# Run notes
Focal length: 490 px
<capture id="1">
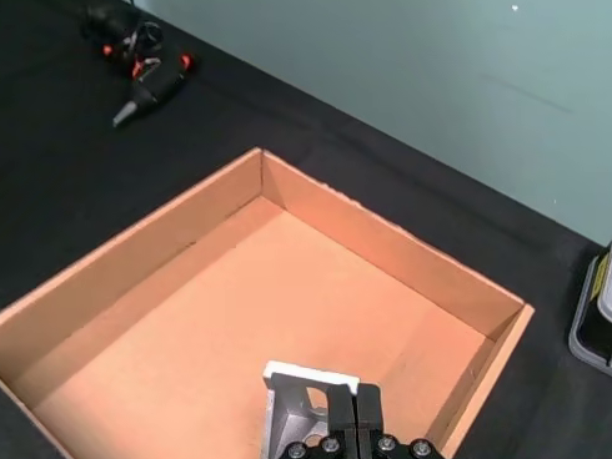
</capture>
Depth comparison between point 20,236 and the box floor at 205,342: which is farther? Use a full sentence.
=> Comparing the box floor at 205,342 and point 20,236, the more distant object is point 20,236.
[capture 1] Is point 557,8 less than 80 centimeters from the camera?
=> Yes
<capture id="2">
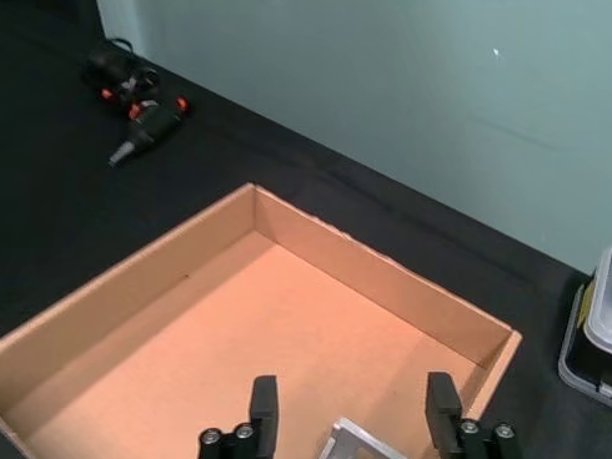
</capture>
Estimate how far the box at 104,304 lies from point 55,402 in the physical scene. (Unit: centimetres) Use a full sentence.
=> The straight-line distance between point 55,402 and the box at 104,304 is 5.5 centimeters.
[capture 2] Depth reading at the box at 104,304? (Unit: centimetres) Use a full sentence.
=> The photo places the box at 104,304 at a depth of 27.7 centimeters.
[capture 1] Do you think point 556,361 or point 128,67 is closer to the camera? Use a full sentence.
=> Between point 556,361 and point 128,67, the one that comes first in depth is point 556,361.
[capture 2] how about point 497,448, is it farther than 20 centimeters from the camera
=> No
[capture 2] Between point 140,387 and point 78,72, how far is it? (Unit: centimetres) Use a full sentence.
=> The estimated distance from point 140,387 to point 78,72 is 39.9 centimeters.
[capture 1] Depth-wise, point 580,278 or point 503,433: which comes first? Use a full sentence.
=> Between point 580,278 and point 503,433, the one closer to the camera is point 503,433.
